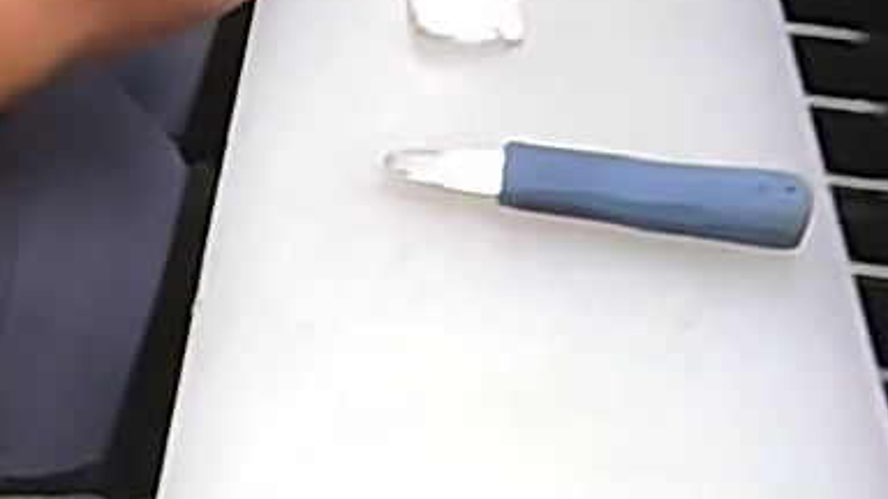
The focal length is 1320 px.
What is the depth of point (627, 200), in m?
0.495
